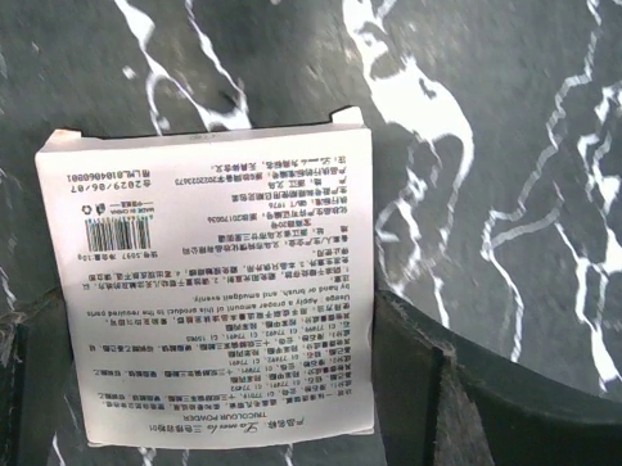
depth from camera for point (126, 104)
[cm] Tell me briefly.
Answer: Looking through the camera, point (126, 104) is about 13.4 cm away.
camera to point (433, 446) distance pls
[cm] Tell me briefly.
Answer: From the lens, point (433, 446) is about 9.7 cm away.
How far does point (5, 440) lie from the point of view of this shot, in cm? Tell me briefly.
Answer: Seen from the camera, point (5, 440) lies at a depth of 9.4 cm.
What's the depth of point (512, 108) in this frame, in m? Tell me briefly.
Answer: Looking through the camera, point (512, 108) is about 0.145 m away.
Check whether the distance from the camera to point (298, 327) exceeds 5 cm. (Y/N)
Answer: Y
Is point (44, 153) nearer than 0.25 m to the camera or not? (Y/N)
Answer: Y
